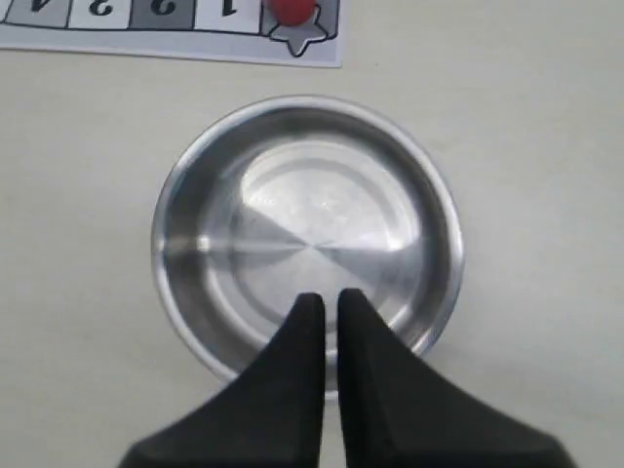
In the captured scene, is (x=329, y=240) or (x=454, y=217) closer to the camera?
(x=454, y=217)

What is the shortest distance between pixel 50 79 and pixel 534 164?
335 mm

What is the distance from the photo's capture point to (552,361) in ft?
0.96

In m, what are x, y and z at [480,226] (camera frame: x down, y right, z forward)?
(0.007, 0.106, 0.302)

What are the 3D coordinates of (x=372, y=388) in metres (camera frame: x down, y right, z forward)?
(0.026, 0.009, 0.072)

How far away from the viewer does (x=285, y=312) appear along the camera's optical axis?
1.030ft

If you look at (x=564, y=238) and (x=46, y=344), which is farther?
(x=46, y=344)

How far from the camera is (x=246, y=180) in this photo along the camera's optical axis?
1.043 ft

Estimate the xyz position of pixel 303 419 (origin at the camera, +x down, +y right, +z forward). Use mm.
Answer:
(26, -1, 62)

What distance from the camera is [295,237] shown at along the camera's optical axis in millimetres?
315

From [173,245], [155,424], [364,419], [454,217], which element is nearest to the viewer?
[364,419]

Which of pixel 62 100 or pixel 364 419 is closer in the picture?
pixel 364 419

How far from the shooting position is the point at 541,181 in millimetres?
299

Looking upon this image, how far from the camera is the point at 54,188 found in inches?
13.47

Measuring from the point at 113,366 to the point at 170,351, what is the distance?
4.1 cm

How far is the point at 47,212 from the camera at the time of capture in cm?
34.2

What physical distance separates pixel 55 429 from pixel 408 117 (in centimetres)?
31.9

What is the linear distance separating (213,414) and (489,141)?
0.28 m

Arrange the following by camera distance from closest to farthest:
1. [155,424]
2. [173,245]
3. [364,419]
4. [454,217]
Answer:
[364,419] → [454,217] → [173,245] → [155,424]

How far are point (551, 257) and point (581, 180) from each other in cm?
5.1

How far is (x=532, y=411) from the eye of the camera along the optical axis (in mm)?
293

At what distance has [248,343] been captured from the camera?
30.8cm

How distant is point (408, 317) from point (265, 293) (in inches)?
3.64
